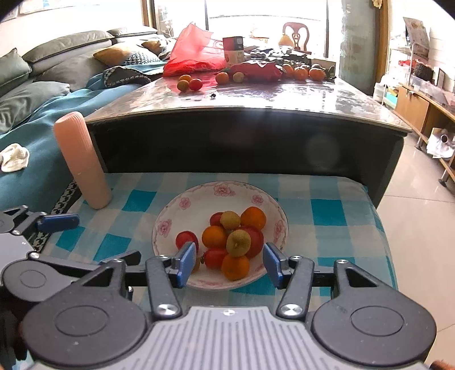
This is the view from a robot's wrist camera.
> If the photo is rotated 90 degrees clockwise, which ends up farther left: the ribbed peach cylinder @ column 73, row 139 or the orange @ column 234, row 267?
the orange
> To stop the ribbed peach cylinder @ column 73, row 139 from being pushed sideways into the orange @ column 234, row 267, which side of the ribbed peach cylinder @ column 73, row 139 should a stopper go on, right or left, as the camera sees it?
right
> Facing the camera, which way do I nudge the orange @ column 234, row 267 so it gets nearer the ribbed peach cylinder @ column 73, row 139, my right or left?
right
